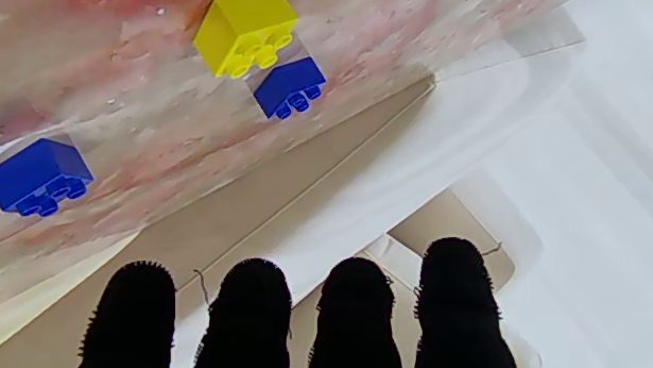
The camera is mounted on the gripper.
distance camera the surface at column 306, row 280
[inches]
about 22.3 inches
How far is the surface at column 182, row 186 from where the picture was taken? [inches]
about 18.9 inches
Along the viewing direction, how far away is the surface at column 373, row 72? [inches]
about 19.9 inches
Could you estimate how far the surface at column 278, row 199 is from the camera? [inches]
about 22.8 inches
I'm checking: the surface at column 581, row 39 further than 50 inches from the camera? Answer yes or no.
no
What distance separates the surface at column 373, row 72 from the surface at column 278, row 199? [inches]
about 6.3 inches
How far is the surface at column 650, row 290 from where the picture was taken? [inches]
about 26.1 inches
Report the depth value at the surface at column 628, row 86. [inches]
about 29.9 inches
